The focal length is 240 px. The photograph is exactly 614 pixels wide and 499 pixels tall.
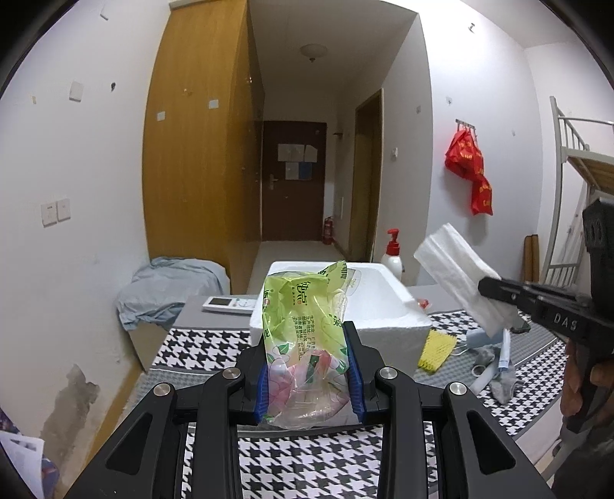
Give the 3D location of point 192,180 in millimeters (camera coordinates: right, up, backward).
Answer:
(-702, 523, -1228)

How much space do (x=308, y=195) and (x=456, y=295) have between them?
3823 mm

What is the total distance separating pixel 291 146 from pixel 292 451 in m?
3.943

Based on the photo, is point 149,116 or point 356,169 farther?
point 356,169

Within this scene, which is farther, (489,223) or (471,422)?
(489,223)

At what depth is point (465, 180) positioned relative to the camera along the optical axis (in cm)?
130.5

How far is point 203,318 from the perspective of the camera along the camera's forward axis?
18.74 inches

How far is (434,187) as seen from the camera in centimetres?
130.5

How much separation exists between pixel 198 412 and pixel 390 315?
245mm

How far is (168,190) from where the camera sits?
48.21 inches

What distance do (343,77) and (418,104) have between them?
1.877 metres

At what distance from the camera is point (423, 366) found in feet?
1.131

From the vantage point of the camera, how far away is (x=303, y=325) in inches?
3.98

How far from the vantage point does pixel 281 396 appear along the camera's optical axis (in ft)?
0.288

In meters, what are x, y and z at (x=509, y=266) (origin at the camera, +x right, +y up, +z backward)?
(1.893, 0.010, -1.628)

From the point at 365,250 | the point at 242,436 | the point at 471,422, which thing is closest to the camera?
the point at 471,422

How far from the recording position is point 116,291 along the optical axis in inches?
37.69
